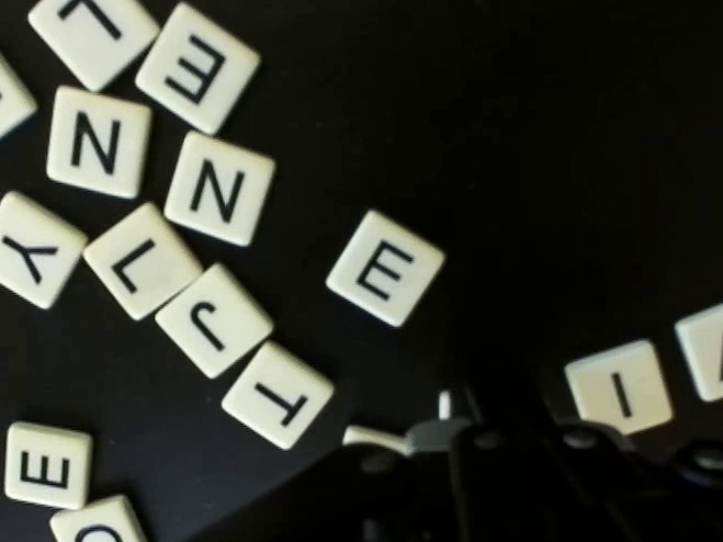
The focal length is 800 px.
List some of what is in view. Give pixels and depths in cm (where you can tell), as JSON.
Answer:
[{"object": "nearby square cream plastic i-tile", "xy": [619, 386], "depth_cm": 17.4}, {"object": "mostly hidden cream plastic tile", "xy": [444, 405]}]

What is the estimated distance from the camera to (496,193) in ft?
0.54

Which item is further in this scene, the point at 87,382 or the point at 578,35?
the point at 87,382

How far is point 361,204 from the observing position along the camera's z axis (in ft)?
0.55

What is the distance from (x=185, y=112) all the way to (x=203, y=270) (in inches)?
1.31

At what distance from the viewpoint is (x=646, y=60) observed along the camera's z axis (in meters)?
0.16

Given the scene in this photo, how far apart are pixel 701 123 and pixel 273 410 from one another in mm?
107

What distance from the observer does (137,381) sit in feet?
0.59

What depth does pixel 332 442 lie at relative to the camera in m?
0.18

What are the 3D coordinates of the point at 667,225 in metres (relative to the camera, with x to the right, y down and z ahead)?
(0.062, -0.009, 0.166)

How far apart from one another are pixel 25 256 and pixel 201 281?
0.04 meters

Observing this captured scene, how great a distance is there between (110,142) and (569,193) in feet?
0.31

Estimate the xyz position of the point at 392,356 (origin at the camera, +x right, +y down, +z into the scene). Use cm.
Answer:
(0.7, 1.9, 17.5)

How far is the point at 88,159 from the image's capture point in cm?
16.5

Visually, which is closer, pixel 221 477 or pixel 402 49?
pixel 402 49

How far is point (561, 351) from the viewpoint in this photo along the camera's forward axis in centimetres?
17.4

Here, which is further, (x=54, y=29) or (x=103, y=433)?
(x=103, y=433)

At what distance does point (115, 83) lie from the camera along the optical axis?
0.535 ft
